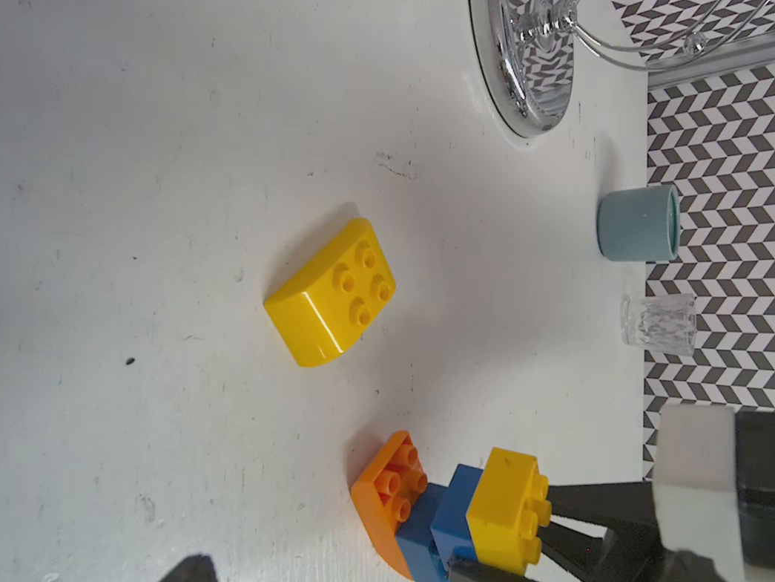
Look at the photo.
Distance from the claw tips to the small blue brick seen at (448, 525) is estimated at 137 millimetres.
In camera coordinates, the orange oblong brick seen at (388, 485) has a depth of 238 millimetres.
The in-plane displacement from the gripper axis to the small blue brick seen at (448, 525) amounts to 18 millimetres right and 103 millimetres down.
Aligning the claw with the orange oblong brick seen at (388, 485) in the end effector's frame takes 9 millimetres left and 103 millimetres down.
